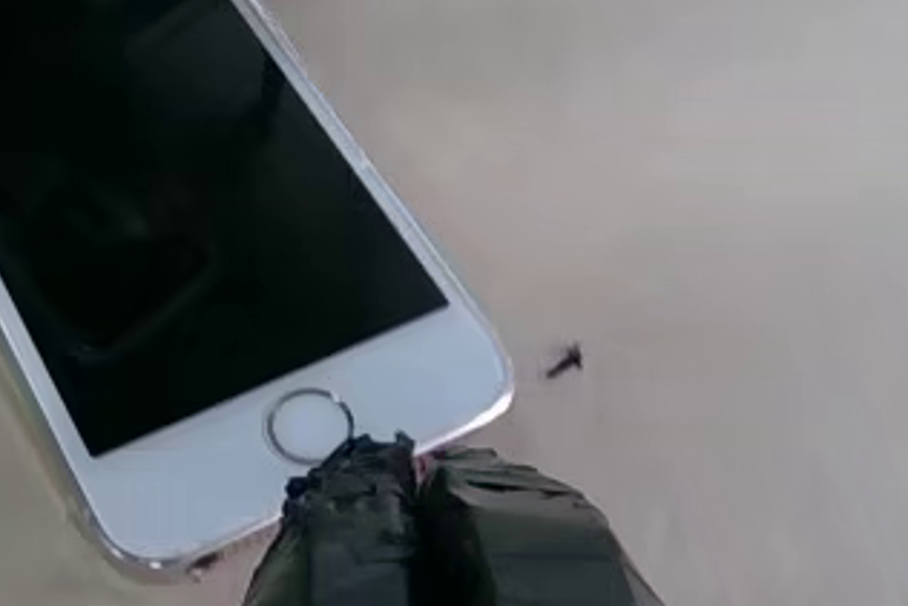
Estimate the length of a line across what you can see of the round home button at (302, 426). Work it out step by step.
Actual size: about 1.0 cm
Endpoints: (276, 446), (338, 400)
Size in pixels = sqrt((338 - 276)^2 + (446 - 400)^2) = 77 px
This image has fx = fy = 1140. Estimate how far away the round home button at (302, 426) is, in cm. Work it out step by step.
Distance from the camera = focal length * actual size / size in pixels = 1140 * 1.0 / 77 = 14.8 cm
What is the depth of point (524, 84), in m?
0.177
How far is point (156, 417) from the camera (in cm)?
14.6
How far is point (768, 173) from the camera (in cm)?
17.1
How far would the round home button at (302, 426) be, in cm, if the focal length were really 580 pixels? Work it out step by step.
Distance from the camera = focal length * actual size / size in pixels = 580 * 1.0 / 77 = 7.5 cm
